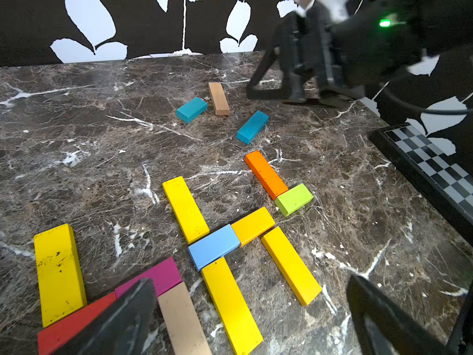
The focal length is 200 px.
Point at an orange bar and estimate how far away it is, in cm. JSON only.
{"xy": [256, 160], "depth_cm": 35.1}
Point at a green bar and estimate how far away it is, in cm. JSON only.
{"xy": [291, 200], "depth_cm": 31.8}
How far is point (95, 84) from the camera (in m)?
0.39
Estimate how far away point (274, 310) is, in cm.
23.8
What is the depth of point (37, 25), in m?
0.37
